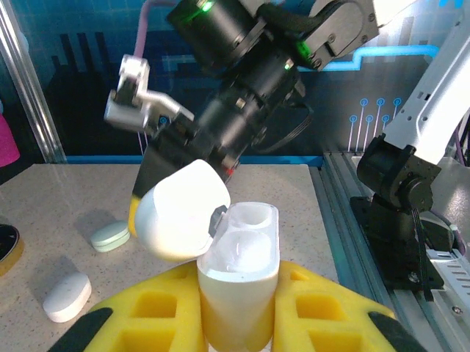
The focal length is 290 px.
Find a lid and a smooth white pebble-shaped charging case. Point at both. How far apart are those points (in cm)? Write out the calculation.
Lid: pixel (178, 214), depth ≈ 7.0 cm
Smooth white pebble-shaped charging case: pixel (66, 300), depth ≈ 33.4 cm
Offset across the image ≈ 23.1 cm
Depth offset = 33.4 − 7.0 = 26.4 cm
Total distance = √(offset across the image² + depth offset²) = √(23.1² + 26.4²) = 35.1 cm
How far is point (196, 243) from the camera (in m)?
0.069
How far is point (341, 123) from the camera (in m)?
0.676
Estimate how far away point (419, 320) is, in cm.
31.7
